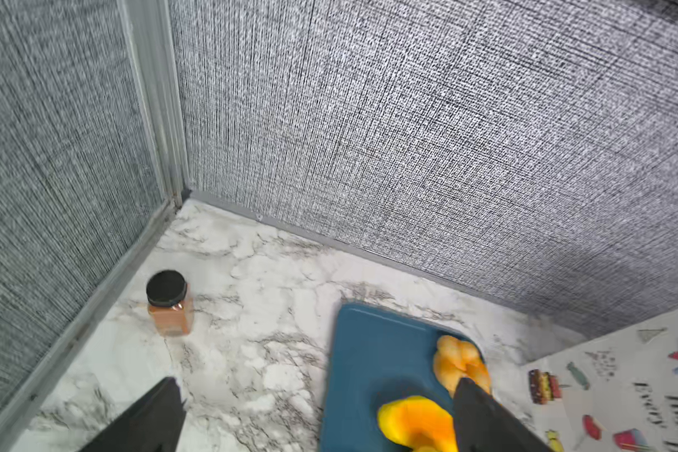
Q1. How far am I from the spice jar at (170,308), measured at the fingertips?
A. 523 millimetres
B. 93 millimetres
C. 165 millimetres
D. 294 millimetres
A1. D

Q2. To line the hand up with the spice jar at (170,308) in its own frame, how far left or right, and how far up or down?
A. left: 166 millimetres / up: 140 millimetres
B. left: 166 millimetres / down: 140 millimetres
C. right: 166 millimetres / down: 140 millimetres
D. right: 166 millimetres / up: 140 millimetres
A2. B

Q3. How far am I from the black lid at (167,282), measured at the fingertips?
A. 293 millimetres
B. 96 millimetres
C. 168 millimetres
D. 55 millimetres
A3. A

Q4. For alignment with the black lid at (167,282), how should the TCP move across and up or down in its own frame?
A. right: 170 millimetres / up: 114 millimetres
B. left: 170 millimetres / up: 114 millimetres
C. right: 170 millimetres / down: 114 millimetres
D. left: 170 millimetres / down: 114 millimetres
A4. D

